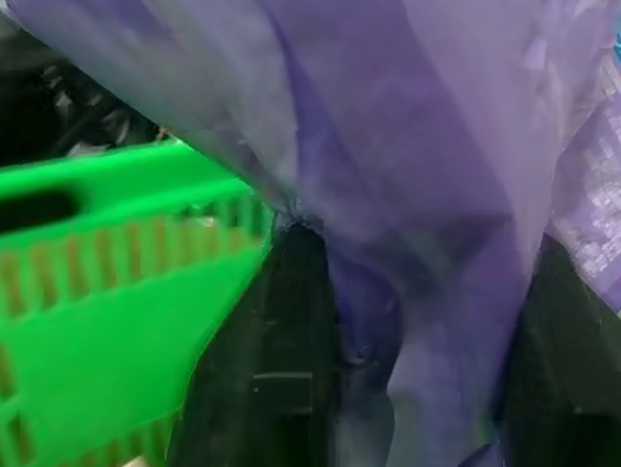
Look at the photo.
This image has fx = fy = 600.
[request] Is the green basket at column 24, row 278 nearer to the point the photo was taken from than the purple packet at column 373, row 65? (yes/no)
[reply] no
